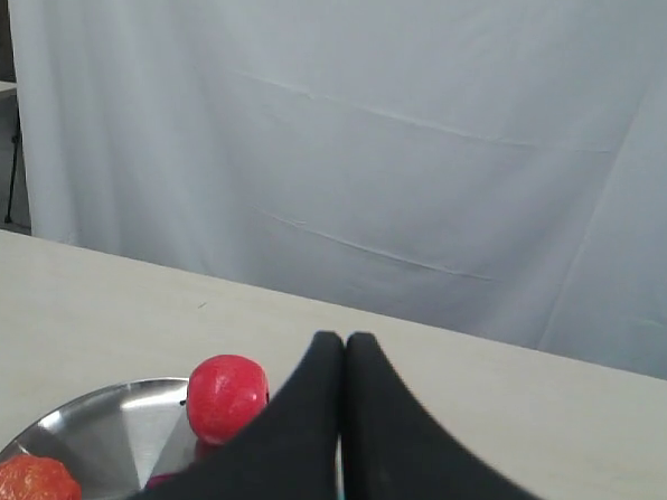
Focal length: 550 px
From the camera, how far is the bumpy orange ball near (21, 493)?
40.2 cm

What is the distance between the camera and the glossy red ball near (227, 397)?
50.9 cm

Is the camera closer to the spot at pixel (290, 421) than to the spot at pixel (349, 93)? True or false?
True

